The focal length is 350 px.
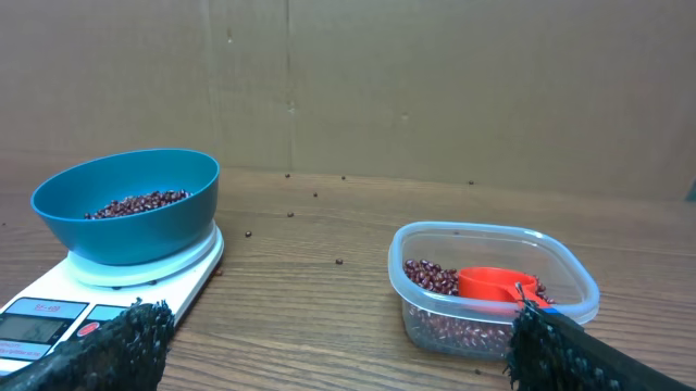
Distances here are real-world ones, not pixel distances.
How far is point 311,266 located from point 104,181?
258 mm

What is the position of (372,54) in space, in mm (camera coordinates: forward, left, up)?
(545, -42, 215)

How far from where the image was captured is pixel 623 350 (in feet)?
1.00

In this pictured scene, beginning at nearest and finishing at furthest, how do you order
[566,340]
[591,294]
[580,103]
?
1. [566,340]
2. [591,294]
3. [580,103]

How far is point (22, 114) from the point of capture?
0.67 m

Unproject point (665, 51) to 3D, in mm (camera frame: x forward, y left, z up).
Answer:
(490, -447, 199)

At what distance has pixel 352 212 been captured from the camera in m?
0.51

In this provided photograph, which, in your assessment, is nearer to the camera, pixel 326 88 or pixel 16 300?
pixel 16 300

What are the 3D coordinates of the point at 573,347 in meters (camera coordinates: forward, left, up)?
(0.073, -0.048, -0.032)

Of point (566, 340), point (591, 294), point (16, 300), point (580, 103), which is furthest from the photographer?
point (580, 103)

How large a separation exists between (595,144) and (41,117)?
98.8 centimetres

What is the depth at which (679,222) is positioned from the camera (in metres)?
0.51

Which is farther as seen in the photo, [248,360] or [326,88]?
[326,88]

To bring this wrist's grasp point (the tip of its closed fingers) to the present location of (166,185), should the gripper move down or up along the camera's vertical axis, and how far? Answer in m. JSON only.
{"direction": "up", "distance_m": 0.046}

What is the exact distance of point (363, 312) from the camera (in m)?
0.34

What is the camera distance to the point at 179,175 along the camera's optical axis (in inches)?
17.05

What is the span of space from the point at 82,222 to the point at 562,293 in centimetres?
40.4

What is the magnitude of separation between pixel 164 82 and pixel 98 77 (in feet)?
0.41

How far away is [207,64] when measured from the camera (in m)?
0.58

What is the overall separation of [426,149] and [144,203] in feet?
1.40

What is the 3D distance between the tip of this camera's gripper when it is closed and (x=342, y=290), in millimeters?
279

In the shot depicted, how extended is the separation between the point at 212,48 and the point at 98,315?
0.44 metres

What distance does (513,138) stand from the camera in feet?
1.86

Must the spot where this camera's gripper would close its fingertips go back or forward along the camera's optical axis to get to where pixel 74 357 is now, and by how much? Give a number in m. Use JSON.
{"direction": "back", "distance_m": 0.031}

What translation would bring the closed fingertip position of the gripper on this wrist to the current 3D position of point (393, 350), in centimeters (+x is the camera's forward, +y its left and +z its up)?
(20.6, -4.1, -9.9)

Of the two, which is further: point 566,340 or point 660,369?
point 660,369

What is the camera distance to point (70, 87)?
635 mm
